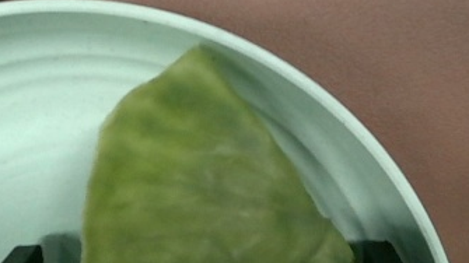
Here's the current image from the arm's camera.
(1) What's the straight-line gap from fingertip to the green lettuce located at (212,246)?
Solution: 3.9 cm.
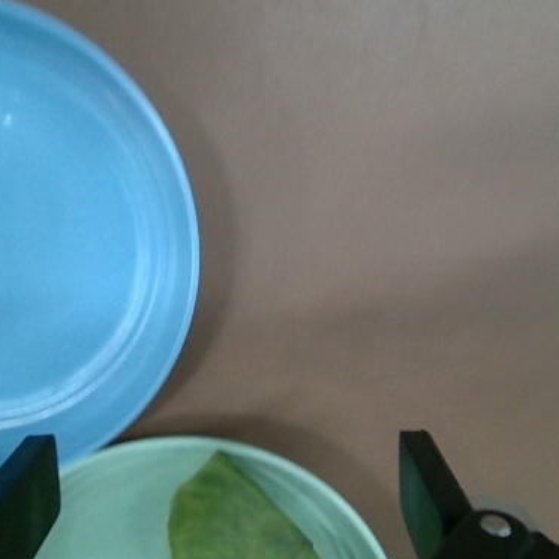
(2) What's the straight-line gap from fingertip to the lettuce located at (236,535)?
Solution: 11.5 cm.
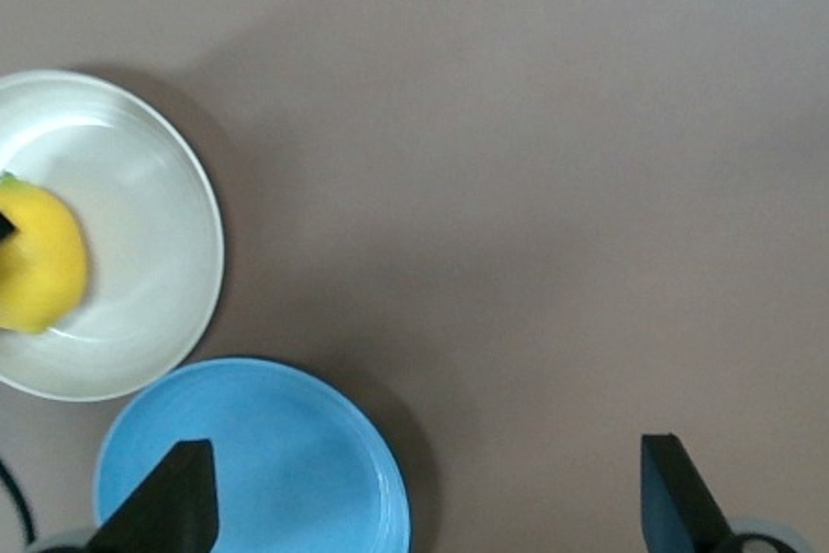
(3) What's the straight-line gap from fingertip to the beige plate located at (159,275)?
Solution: 32.4 cm.
